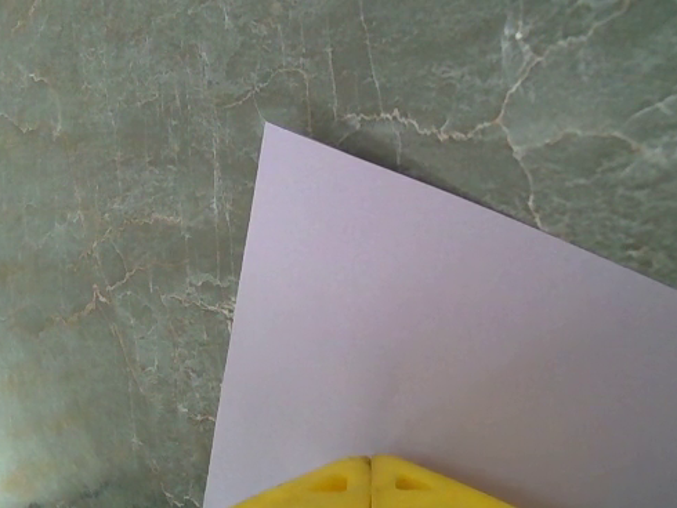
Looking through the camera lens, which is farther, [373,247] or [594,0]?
[373,247]

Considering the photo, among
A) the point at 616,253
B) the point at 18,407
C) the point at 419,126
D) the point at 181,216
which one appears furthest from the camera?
the point at 18,407

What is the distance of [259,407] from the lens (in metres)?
0.120

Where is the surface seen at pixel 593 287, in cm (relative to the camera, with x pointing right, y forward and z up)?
(3.2, 6.5, -0.4)

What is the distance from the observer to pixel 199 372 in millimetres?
141

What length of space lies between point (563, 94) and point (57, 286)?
0.709 ft

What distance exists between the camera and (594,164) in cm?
6.5

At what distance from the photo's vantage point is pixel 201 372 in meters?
0.141

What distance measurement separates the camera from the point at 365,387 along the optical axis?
9.6 centimetres

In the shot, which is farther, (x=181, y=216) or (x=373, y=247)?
(x=181, y=216)

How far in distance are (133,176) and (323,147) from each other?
88 millimetres

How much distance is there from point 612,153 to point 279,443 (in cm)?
8.7

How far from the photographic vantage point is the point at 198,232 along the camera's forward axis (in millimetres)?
138

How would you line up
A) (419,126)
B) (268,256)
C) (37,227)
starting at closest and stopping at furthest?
(419,126), (268,256), (37,227)

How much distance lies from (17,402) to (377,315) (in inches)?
10.73

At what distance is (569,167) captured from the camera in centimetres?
6.7

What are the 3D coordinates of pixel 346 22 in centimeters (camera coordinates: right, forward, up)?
(0.1, 9.6, 4.0)

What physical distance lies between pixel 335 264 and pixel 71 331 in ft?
0.523

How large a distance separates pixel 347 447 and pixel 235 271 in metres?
0.049

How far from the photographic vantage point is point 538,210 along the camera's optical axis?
7.1 cm

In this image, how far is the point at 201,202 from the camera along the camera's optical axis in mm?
136

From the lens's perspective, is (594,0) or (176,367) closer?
(594,0)

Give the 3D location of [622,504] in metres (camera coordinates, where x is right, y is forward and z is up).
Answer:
(0.035, 0.063, -0.031)
